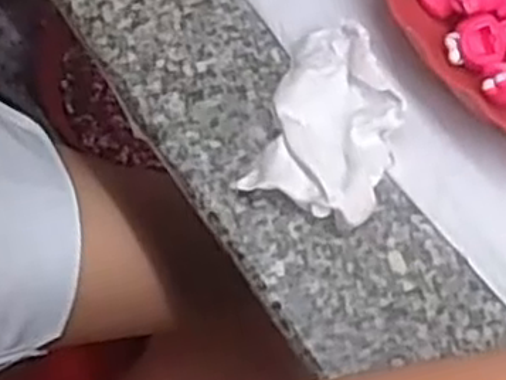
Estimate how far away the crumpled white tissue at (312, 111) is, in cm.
42.6
